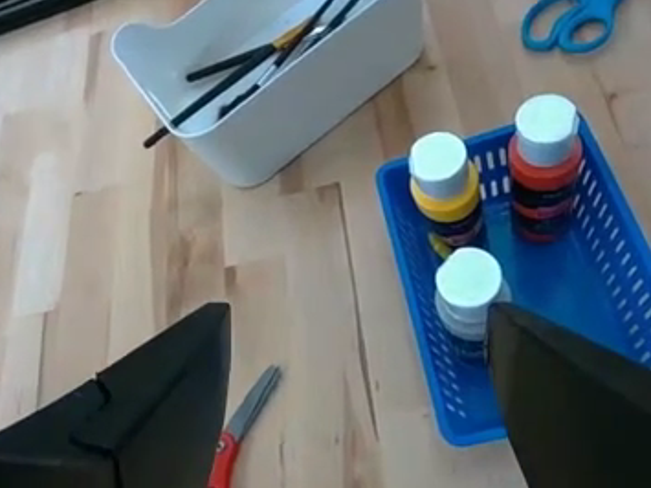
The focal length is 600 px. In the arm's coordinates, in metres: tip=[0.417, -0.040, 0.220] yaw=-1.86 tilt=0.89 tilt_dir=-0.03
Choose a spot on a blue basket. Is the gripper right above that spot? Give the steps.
Blue basket: at (585, 279)
Where the gripper would land: (467, 465)
Error right in the image ≈ 0.076 m
Error up in the image ≈ 0.092 m
Image right, in the arm's axes = (cos(yaw), sin(yaw)) = (cos(-1.86), sin(-1.86)) = (-0.285, -0.958)
Image up, in the arm's axes = (-sin(yaw), cos(yaw)) = (0.958, -0.285)
Move = error right * image right + error up * image up = 0.076 * (-0.285, -0.958) + 0.092 * (0.958, -0.285) = (0.066, -0.099) m
New position = tip + move = (0.417, -0.040) + (0.066, -0.099) = (0.483, -0.139) m
Length of the move = sqrt(0.066^2 + (-0.099)^2) = 0.119 m
Lined up (within 0.02 m)? 0.119 >= 0.02, so no
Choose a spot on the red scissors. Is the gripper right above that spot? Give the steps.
Red scissors: at (248, 411)
Where the gripper would land: (467, 465)
Error right in the image ≈ -0.122 m
Error up in the image ≈ 0.034 m
Image right, in the arm's axes = (cos(yaw), sin(yaw)) = (cos(-1.86), sin(-1.86)) = (-0.285, -0.958)
Image up, in the arm's axes = (-sin(yaw), cos(yaw)) = (0.958, -0.285)
Move = error right * image right + error up * image up = -0.122 * (-0.285, -0.958) + 0.034 * (0.958, -0.285) = (0.067, 0.107) m
New position = tip + move = (0.417, -0.040) + (0.067, 0.107) = (0.484, 0.067) m
Length of the move = sqrt(0.067^2 + 0.107^2) = 0.126 m
Lined up (within 0.02 m)? 0.126 >= 0.02, so no
